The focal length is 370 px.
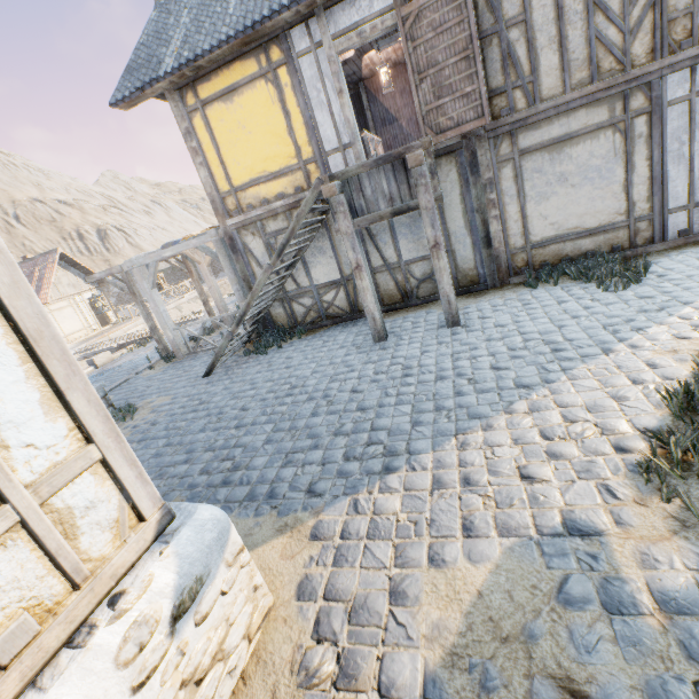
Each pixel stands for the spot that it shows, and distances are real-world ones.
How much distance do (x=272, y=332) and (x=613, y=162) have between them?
7.97m

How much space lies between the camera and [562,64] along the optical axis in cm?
626

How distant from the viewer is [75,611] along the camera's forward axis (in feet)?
5.76

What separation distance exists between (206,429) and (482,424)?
13.8ft

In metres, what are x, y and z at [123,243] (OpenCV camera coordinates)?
(-41.90, -19.57, 67.81)

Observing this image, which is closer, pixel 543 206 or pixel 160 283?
pixel 543 206

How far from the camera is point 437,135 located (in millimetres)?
6919

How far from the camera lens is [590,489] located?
109 inches

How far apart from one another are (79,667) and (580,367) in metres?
4.84

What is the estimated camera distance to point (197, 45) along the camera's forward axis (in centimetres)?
699

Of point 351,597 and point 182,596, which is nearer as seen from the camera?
point 182,596

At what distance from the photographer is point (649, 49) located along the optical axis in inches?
234

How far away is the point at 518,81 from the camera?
6.47m

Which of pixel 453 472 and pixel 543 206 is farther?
pixel 543 206

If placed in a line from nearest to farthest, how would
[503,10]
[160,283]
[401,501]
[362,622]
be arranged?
[362,622] → [401,501] → [503,10] → [160,283]

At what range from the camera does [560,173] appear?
22.6ft

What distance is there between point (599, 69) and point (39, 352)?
860 cm

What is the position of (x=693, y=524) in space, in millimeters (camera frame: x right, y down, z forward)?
(2171, 1104, 2315)

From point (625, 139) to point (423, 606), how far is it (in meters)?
8.03

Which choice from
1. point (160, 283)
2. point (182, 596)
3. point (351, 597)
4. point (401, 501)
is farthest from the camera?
point (160, 283)

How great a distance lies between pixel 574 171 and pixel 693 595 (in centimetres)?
708

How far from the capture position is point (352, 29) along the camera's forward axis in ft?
22.0

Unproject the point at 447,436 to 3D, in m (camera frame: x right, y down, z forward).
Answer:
(1.03, 0.91, 3.85)
